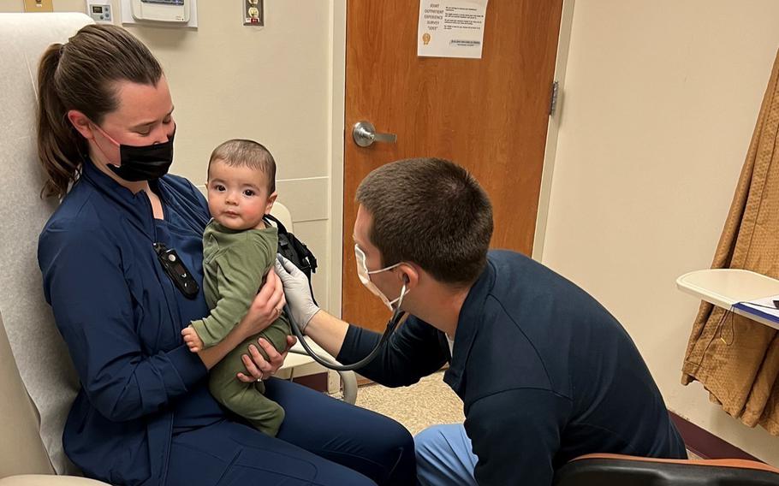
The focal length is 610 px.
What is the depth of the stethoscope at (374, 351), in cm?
131.5
